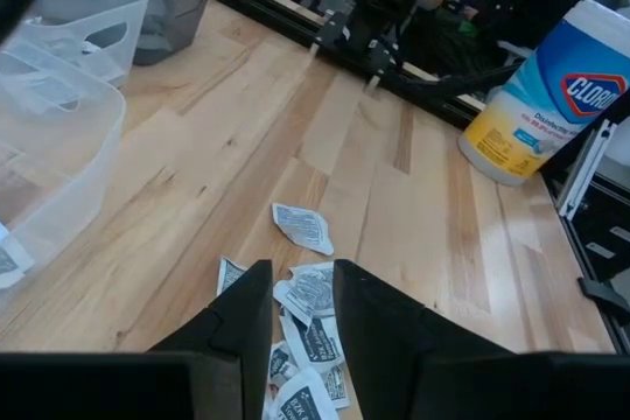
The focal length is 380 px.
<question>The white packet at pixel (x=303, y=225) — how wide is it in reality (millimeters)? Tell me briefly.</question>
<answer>The real width of the white packet at pixel (x=303, y=225) is roughly 49 millimeters.</answer>
